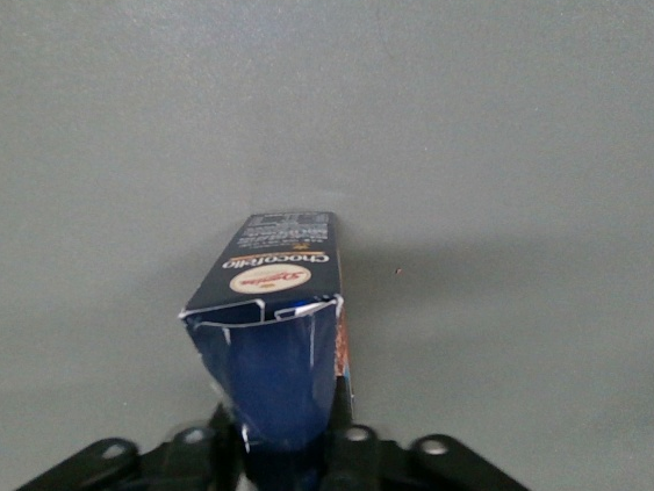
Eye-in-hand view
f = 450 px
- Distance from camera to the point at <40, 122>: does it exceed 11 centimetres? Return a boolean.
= true
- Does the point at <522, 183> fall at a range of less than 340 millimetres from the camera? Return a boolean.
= true
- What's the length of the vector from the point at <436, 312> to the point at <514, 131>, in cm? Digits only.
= 10.1
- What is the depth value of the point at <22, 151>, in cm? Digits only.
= 21.4
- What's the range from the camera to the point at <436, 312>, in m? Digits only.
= 0.247
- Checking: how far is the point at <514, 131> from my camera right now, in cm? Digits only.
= 22.5
